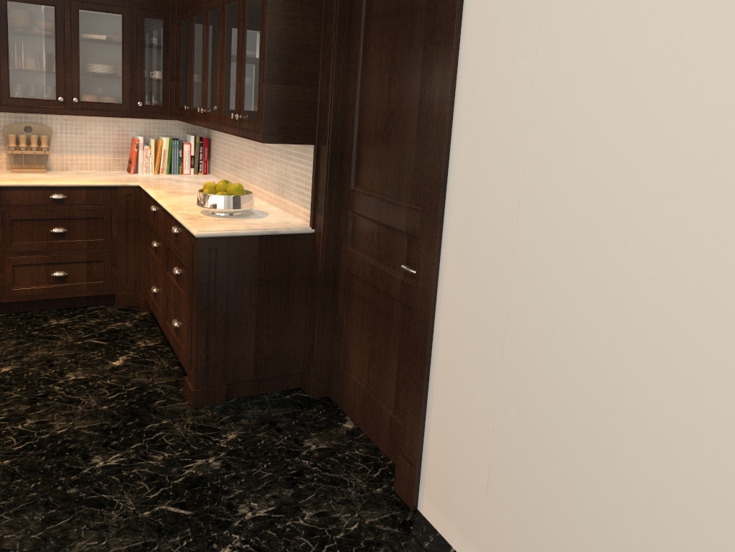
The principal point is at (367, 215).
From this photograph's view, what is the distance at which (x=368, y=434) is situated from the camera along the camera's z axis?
3030mm

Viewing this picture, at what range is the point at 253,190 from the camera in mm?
4217

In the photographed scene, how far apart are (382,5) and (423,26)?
365 mm

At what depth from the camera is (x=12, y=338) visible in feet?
12.8

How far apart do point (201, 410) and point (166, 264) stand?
38.6 inches

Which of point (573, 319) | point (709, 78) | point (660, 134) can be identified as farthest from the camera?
point (573, 319)

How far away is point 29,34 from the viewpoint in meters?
4.28

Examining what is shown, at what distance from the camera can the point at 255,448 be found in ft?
9.41

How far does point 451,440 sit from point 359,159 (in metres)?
1.38

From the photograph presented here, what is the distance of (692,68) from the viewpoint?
144 centimetres

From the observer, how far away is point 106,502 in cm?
243

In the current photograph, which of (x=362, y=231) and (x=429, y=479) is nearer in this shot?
(x=429, y=479)

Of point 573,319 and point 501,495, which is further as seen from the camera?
point 501,495

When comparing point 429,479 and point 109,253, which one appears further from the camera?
point 109,253

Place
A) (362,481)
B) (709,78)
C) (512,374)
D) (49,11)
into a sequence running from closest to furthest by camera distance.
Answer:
(709,78) → (512,374) → (362,481) → (49,11)

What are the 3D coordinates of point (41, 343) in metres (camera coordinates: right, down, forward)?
(-1.97, 0.77, 3.84)

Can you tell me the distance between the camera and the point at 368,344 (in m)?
3.04

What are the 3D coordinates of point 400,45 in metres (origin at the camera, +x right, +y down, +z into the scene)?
(0.14, -0.73, 2.72)

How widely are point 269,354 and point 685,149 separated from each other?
2444 mm

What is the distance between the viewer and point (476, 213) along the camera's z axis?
2147 mm

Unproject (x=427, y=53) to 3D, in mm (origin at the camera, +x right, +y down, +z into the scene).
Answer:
(241, -651, 2544)

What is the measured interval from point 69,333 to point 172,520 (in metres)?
2.09

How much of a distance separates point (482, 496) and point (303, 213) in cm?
179
